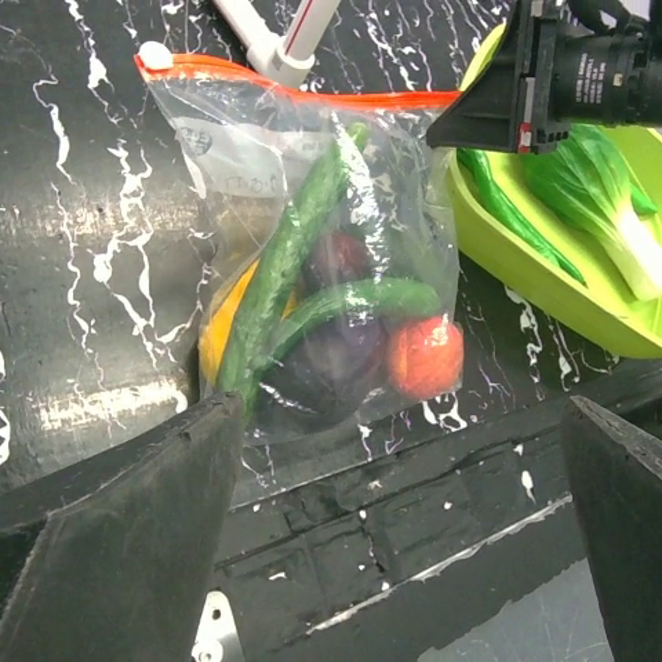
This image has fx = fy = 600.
- How far is the bag located at (331, 338) in front of your fingers, counting only the direction they point?
- 16.4 cm
- Relative to the TCP, is the bag located at (331, 338) off to the right?
- no
